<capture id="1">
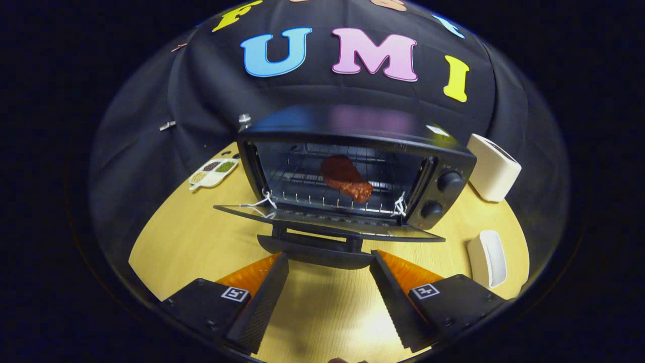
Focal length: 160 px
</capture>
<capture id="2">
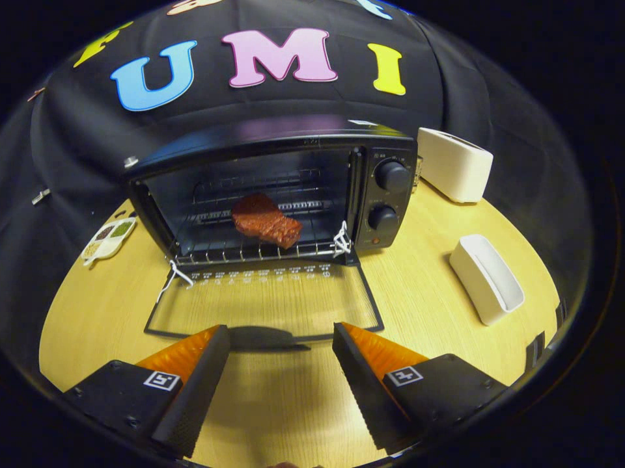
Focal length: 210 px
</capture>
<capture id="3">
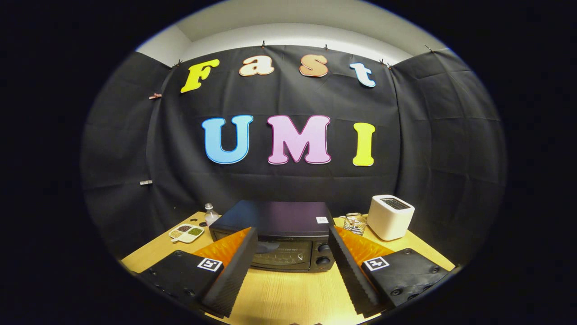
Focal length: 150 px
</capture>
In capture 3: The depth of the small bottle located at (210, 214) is 0.44 m.
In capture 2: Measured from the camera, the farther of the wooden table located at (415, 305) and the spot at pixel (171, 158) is the wooden table located at (415, 305).
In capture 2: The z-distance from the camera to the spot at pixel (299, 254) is 0.26 m.
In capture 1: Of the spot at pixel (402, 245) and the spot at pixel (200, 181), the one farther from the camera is the spot at pixel (200, 181).
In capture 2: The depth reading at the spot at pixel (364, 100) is 0.62 m.
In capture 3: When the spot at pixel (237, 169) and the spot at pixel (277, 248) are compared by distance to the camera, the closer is the spot at pixel (277, 248).
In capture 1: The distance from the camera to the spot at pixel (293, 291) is 0.19 m.
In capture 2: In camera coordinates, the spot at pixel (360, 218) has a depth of 0.24 m.
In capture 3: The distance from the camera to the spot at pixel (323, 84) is 0.81 m.
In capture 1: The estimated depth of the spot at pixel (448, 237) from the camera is 0.25 m.
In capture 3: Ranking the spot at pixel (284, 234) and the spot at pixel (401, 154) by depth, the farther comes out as the spot at pixel (401, 154).
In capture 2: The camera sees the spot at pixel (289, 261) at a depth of 0.29 m.
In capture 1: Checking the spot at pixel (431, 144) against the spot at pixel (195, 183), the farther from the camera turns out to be the spot at pixel (195, 183).
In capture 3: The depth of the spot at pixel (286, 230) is 0.31 m.
